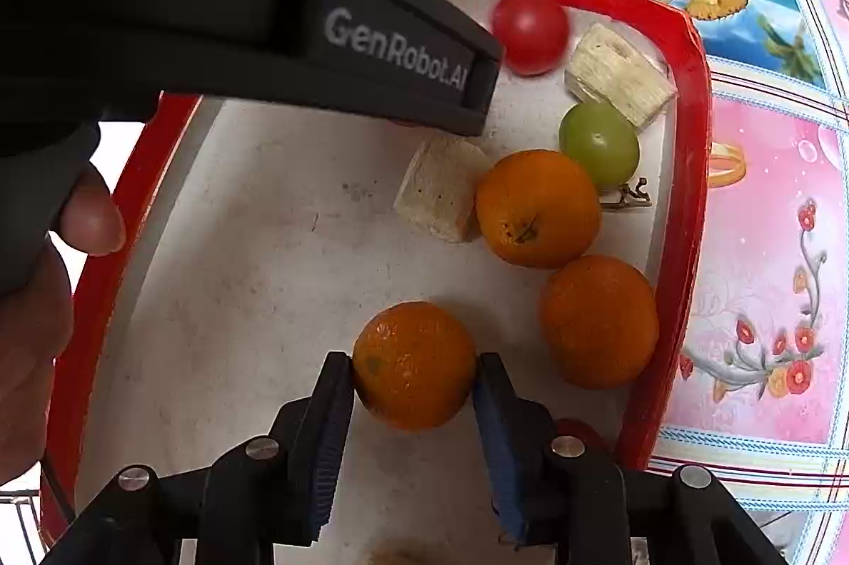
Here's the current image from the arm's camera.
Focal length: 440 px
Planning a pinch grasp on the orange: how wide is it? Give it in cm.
3.3
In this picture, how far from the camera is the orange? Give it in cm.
10.8
